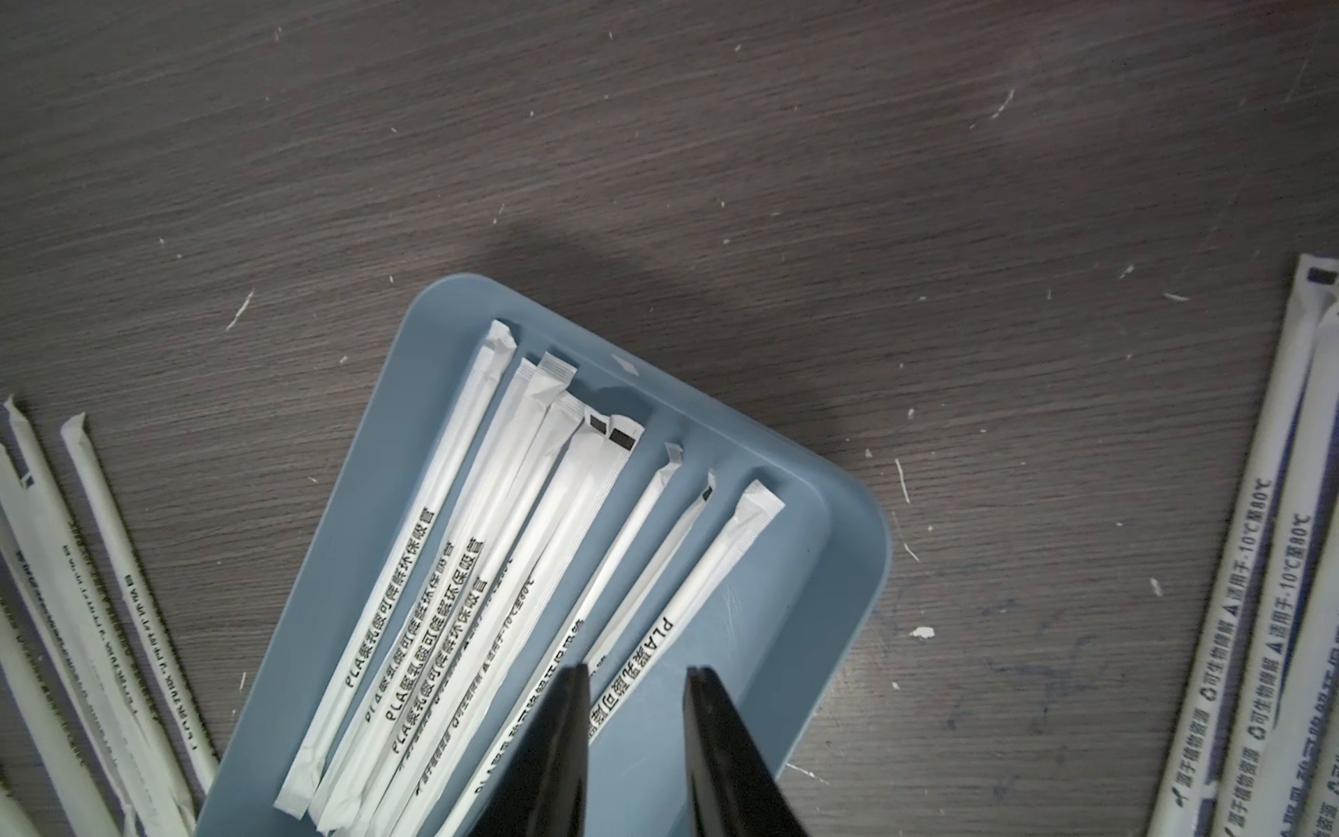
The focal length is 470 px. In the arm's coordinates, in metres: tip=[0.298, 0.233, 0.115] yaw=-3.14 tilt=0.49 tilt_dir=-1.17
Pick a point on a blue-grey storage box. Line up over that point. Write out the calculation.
Blue-grey storage box: at (774, 632)
Spot straight below the gripper: (701, 553)
Offset right in the picture ≈ 0.030 m
Offset up in the picture ≈ -0.030 m
Picture right, in the arm's axes = (cos(yaw), sin(yaw)) = (cos(-3.14), sin(-3.14)) = (-1.000, -0.002)
Picture up, in the arm's axes = (-sin(yaw), cos(yaw)) = (0.002, -1.000)
Move = offset right × picture right + offset up × picture up = 0.030 × (-1.000, -0.002) + (-0.030) × (0.002, -1.000) = (-0.030, 0.030) m
New position = tip + move = (0.298, 0.233) + (-0.030, 0.030) = (0.268, 0.263) m
Distance to move = √((-0.030)² + 0.030²) = 0.042 m
Lined up to begin with (within 0.02 m)? 0.042 ≥ 0.02, so no
